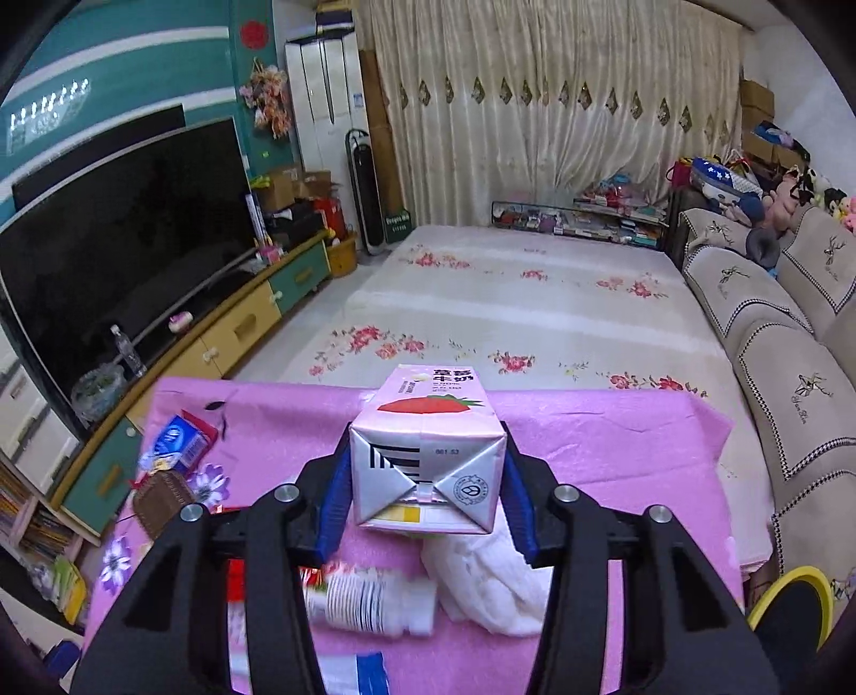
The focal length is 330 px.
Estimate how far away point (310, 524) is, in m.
0.067
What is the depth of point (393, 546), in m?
0.204
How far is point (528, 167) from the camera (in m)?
2.187
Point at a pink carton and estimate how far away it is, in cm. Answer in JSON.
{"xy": [429, 438], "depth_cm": 9.6}
